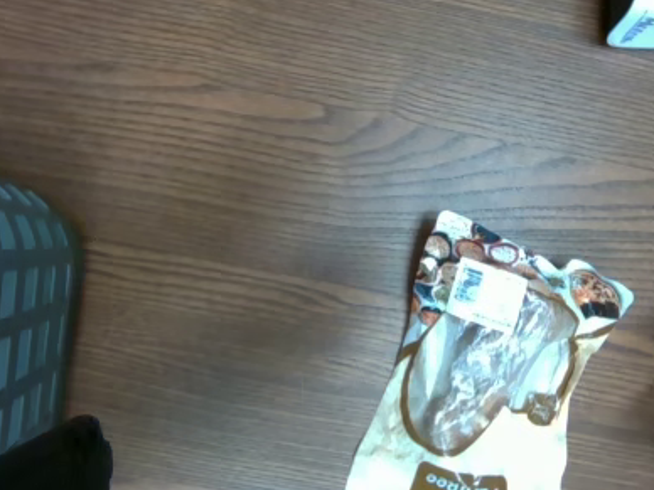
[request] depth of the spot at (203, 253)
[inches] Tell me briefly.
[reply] Seen from the camera, the spot at (203, 253) lies at a depth of 15.6 in.
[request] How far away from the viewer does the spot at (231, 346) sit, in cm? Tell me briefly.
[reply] The camera sees the spot at (231, 346) at a depth of 39.7 cm.
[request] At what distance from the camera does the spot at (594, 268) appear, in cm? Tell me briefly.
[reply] From where the picture was taken, the spot at (594, 268) is about 38.4 cm away.
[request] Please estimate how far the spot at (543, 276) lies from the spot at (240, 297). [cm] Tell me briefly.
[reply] Taking depth into account, the spot at (543, 276) and the spot at (240, 297) are 21.3 cm apart.
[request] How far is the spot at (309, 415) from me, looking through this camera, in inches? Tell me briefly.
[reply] In this image, the depth of the spot at (309, 415) is roughly 15.6 in.
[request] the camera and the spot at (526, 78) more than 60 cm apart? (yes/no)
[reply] no
